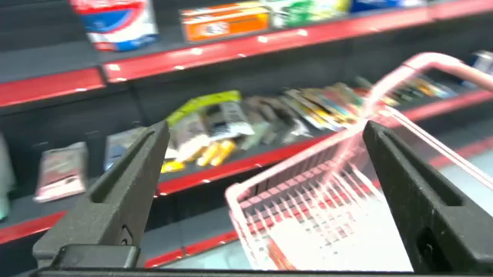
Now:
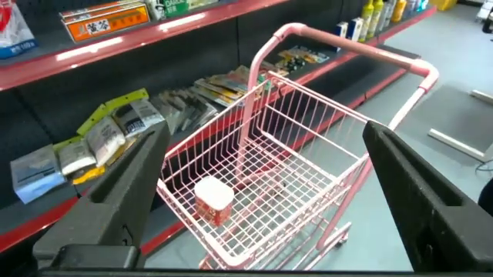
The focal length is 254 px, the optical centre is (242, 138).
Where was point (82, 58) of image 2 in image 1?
[192, 60]
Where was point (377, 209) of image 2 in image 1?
out of view
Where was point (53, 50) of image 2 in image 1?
[167, 48]
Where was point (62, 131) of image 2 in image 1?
[154, 116]
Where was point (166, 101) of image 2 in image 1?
[254, 107]
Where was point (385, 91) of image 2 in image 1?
out of view
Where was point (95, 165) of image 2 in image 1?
[175, 159]
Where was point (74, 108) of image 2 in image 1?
[169, 97]
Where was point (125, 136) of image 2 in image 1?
[210, 138]
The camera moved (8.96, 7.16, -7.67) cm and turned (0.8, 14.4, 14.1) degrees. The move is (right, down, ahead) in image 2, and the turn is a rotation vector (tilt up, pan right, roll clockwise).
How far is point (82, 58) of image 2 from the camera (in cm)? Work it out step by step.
Match in image 1: (192, 60)
Lens distortion: small
With the camera's turn undone = (192, 60) rotated by (-0.8, -14.4, -14.1) degrees = (102, 81)
Shift in y = 81 - 58 = 23 px
Pixels from centre = 81 - 138 = -57 px
Depth = (focal length · move down - pixels from centre · move ahead) / shift = (254 · 7.16 - (-57) · (-7.67)) / 23 = (1818.64 - 437.19) / 23 = 1381.45 / 23 = 60.1 cm
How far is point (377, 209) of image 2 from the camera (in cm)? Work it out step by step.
Match in image 1: out of view, so can't triangulate
Estimated depth ≈ 129.3 cm
